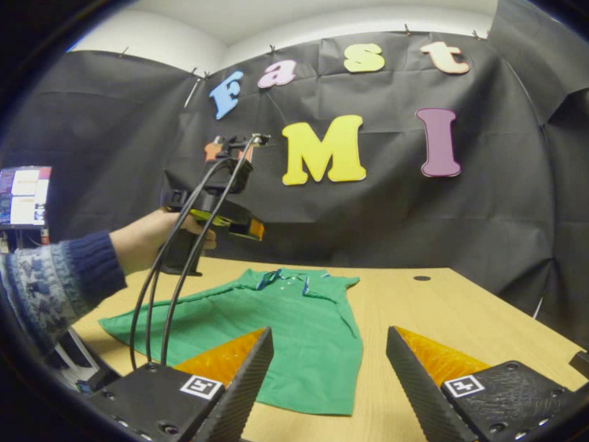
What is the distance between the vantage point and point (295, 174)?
36.07 inches

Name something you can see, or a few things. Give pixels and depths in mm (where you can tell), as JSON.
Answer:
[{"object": "person", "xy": [57, 286]}, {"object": "table", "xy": [464, 319], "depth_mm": 305}]

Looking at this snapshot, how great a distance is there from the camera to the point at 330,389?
194mm

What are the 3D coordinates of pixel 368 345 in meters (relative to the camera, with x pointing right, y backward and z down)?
(0.104, -0.288, 0.215)

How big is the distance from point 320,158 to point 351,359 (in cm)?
78.9

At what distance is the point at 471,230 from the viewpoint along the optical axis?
628mm

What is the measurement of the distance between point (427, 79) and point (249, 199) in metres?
0.980

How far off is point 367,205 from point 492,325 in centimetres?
61.8

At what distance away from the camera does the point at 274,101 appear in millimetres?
991

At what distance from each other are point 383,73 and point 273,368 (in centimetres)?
115.8

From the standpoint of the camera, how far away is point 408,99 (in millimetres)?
709

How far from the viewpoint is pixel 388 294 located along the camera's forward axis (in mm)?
496

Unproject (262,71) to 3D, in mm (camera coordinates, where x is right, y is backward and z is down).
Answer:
(-224, -1050, -967)

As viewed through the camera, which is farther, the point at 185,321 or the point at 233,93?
the point at 233,93

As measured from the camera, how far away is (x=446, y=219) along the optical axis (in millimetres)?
681

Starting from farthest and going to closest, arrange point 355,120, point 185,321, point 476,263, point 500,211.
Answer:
point 355,120, point 476,263, point 500,211, point 185,321

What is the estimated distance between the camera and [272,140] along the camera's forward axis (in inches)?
38.36

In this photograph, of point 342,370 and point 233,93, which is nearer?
point 342,370
